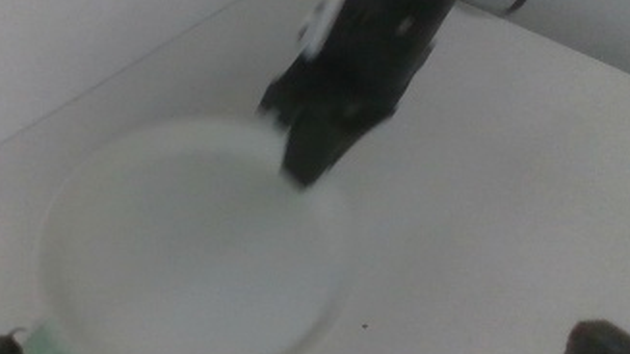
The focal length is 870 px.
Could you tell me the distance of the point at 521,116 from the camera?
2.463ft

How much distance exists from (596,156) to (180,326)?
38.4 centimetres

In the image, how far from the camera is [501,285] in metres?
0.626

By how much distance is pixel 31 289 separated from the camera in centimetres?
63.4

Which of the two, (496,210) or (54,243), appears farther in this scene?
(496,210)

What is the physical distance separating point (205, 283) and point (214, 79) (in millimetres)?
323

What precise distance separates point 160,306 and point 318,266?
99 mm

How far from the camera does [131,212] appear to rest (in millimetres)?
543

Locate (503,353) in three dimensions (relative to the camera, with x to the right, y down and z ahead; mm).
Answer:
(125, 117, 589)

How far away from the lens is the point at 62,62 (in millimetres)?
745

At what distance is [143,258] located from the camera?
53.1 centimetres

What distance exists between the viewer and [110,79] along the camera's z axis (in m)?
0.805

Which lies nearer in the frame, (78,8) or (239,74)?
(78,8)

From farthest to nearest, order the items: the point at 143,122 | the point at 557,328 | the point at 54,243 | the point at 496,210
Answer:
the point at 143,122 → the point at 496,210 → the point at 557,328 → the point at 54,243

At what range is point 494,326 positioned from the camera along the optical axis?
602 millimetres

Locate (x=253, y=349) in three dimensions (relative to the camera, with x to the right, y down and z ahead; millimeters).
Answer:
(-35, 99, 500)

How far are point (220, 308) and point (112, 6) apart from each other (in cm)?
35.5

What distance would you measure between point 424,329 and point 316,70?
0.226 metres

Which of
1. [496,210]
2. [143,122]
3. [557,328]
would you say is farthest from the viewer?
[143,122]

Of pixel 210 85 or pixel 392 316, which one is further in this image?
pixel 210 85

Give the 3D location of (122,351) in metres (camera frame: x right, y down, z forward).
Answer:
(-0.109, 0.099, 0.491)

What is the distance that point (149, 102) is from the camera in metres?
0.786

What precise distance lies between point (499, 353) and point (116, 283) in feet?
0.842
